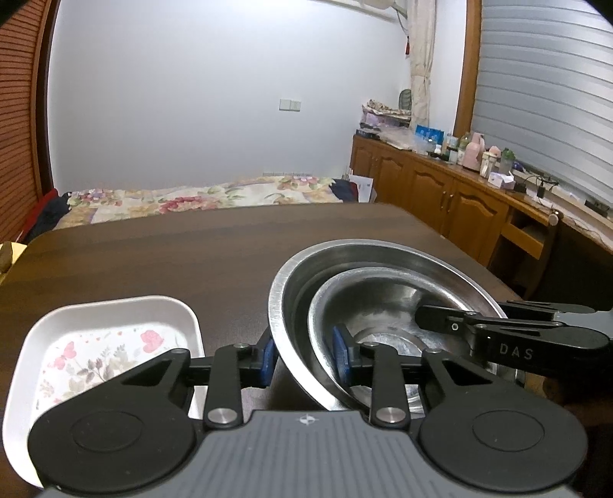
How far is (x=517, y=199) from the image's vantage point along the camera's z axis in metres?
1.033

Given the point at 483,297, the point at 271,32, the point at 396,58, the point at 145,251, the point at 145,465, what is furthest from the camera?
the point at 396,58

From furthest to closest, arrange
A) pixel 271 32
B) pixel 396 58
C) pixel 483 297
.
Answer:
pixel 396 58 → pixel 271 32 → pixel 483 297

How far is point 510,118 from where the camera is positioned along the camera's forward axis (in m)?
1.291

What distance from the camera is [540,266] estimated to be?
1.954 ft

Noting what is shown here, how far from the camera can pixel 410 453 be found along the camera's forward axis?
1.86 inches

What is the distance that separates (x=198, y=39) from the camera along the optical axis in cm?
140.9

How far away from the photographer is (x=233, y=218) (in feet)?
1.343

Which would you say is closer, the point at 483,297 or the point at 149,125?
the point at 483,297

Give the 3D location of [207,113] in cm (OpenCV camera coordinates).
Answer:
(-74.3, -110.6, 175.8)

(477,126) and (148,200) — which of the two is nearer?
(148,200)

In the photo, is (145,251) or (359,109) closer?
(145,251)

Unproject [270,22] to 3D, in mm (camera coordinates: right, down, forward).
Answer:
(-295, -1794, 1506)

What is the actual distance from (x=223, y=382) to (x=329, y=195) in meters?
1.357

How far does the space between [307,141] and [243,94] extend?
0.649 metres

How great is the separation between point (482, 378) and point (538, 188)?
1.626 m

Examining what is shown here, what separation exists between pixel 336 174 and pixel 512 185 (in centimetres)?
151.3

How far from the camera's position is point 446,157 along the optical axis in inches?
62.96

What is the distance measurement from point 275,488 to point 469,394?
55mm

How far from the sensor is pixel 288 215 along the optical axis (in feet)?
1.430

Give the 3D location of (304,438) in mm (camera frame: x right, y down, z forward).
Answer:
(-1, 37, 54)

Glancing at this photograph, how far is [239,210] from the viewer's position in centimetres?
43.6

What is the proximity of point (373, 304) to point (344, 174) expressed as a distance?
2.362 meters
